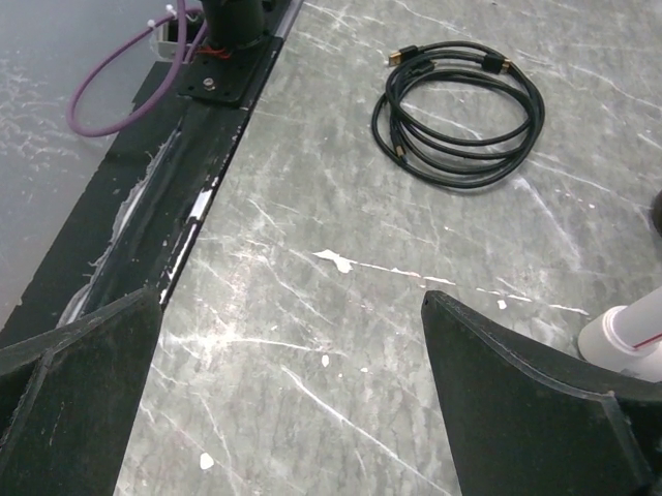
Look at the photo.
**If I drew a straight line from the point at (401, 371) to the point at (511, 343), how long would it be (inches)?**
9.4 inches

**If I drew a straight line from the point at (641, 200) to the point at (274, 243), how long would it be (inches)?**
12.5 inches

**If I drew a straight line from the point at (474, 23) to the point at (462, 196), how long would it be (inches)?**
9.6 inches

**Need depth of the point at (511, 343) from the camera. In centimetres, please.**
9.9 centimetres

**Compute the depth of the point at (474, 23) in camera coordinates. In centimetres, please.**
51.4 centimetres

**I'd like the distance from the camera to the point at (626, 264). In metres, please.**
0.368 metres

